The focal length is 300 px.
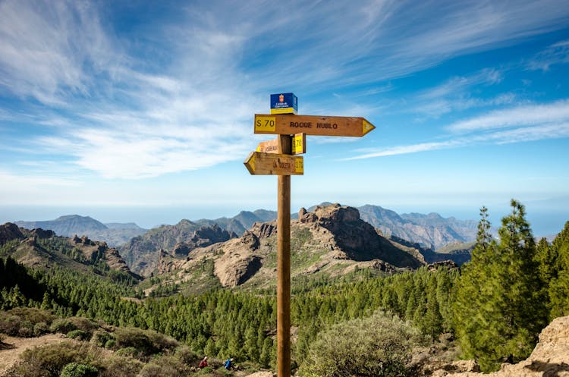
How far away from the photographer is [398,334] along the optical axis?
21.8m

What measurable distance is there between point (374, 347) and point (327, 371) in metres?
3.76

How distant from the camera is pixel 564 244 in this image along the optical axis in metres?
36.9

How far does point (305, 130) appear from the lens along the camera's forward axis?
7.51 m

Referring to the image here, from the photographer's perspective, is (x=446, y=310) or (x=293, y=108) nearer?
(x=293, y=108)

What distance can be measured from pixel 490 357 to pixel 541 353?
23.9 feet

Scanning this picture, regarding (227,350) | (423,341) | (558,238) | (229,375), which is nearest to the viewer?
(229,375)

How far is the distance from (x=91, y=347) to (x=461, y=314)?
36301 mm

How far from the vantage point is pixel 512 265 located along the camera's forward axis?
2152cm

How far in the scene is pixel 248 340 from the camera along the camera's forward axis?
74.4m

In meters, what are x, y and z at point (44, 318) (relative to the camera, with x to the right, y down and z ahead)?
(-22.92, 12.39, 28.45)

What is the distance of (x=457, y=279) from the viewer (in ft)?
172

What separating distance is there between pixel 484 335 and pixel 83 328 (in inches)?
1408

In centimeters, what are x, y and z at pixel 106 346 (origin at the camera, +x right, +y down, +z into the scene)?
(-1661, 1473, 2783)

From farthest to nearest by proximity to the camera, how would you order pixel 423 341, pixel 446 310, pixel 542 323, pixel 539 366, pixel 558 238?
1. pixel 446 310
2. pixel 558 238
3. pixel 423 341
4. pixel 542 323
5. pixel 539 366

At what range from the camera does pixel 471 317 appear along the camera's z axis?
979 inches

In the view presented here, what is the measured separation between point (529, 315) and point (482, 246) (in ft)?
54.3

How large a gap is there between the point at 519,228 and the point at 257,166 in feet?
78.7

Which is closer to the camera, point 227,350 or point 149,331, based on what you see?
point 149,331

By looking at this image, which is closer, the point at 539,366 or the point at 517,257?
the point at 539,366

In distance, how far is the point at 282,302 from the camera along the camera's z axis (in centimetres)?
730

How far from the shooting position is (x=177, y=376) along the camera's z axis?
71.1 ft

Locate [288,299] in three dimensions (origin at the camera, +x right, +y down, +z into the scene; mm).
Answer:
(103, 2738, 7367)
